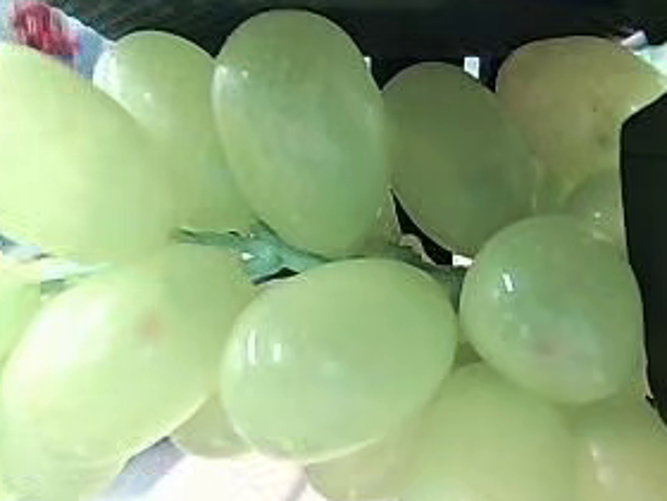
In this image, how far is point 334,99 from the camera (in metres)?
0.08

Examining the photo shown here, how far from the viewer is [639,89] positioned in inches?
3.28

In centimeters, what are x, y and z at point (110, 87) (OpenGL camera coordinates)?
(-2.7, 2.0, -8.8)

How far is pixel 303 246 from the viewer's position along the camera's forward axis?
0.287 feet

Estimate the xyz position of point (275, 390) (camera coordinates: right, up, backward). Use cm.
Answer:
(-0.6, -1.5, -7.6)

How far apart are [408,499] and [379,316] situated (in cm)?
2.1

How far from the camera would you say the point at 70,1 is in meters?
0.08

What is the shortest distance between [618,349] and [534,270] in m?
0.01

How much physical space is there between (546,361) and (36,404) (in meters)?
0.06

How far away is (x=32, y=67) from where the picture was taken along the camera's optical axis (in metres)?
0.08

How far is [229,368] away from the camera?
0.08 m

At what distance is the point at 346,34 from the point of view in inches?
3.13

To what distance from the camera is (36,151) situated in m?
0.08

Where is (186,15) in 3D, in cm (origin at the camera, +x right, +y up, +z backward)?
(-1.6, 2.6, -8.2)

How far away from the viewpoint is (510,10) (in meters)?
0.08

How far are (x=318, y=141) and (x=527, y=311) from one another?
29 millimetres
